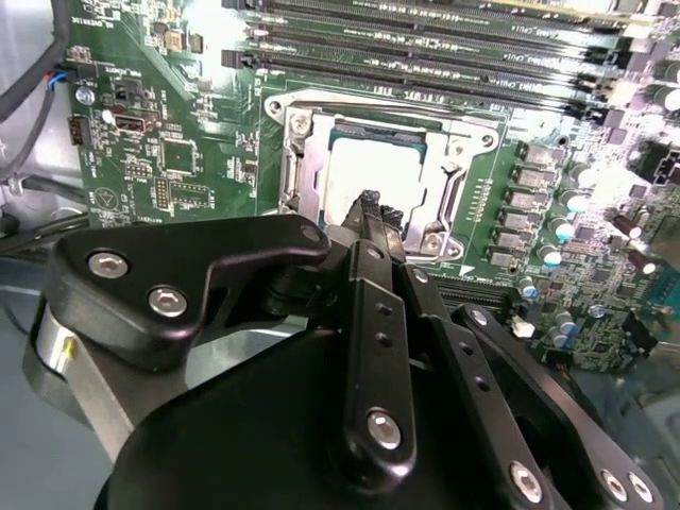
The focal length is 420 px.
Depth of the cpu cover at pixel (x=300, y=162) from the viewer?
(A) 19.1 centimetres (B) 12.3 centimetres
(A)
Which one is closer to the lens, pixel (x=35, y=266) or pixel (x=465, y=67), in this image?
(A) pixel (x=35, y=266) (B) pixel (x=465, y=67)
(B)
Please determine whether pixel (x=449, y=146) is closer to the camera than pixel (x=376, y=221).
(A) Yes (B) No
(B)
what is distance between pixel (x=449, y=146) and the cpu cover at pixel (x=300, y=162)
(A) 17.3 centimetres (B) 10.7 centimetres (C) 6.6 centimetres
(C)
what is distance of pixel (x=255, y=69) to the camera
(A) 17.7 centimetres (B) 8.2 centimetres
(A)
